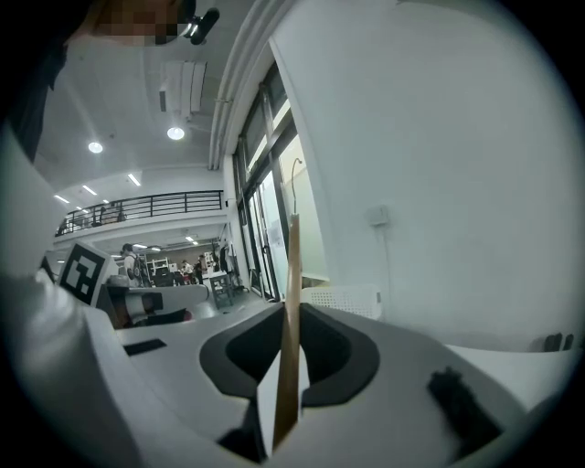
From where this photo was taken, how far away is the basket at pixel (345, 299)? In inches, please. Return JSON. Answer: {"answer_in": 23.6}
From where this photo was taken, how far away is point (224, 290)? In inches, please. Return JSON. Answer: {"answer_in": 121.5}
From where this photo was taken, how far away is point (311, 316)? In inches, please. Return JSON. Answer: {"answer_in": 3.6}
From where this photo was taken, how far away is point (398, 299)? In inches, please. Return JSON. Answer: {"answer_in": 20.2}
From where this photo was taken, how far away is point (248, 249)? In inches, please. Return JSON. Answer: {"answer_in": 149.8}
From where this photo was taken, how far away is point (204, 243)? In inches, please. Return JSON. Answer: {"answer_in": 194.0}
